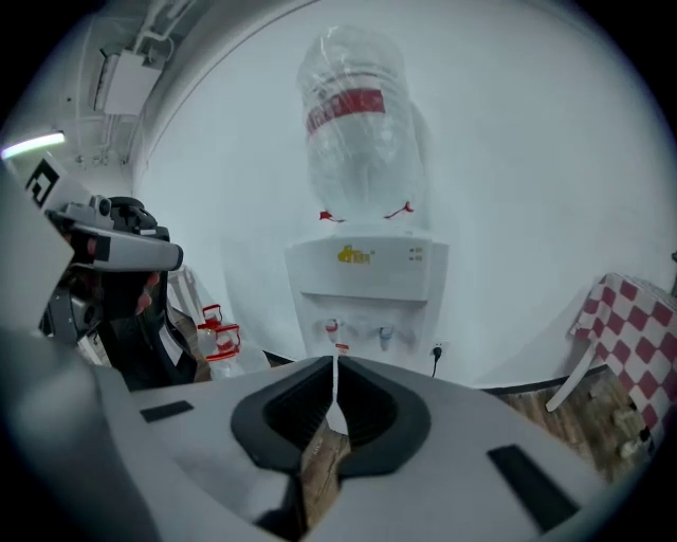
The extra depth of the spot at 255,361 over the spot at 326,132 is 31.4 centimetres.
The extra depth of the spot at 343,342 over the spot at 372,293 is 10.8 centimetres.
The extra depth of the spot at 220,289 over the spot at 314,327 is 54.8 centimetres.
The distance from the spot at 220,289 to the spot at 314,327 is 91.1 centimetres.
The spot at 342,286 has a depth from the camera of 27.4 centimetres.
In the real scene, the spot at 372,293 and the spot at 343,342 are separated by 17.7 centimetres, point to point.
